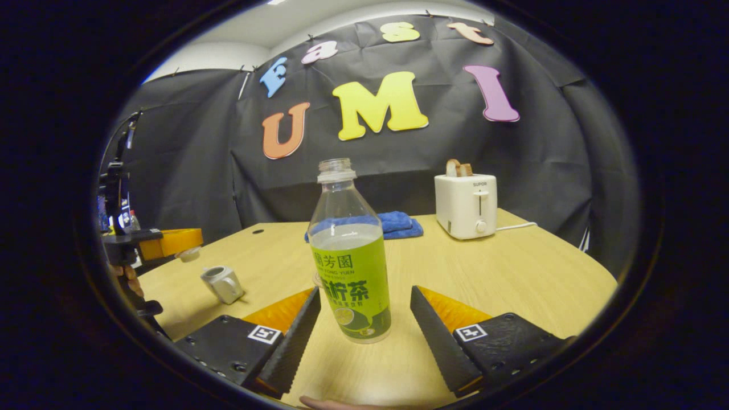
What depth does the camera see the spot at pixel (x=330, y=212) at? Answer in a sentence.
I'd estimate 13.0cm.

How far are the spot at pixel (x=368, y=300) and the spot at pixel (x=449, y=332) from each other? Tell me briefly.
About 7.8cm, straight-line.

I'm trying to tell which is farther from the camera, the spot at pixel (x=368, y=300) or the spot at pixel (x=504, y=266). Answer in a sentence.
The spot at pixel (x=504, y=266) is the more distant one.

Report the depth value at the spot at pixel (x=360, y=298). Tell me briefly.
About 13.1cm.

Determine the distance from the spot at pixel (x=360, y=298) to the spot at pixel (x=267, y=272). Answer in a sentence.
It comes to 30.2cm.

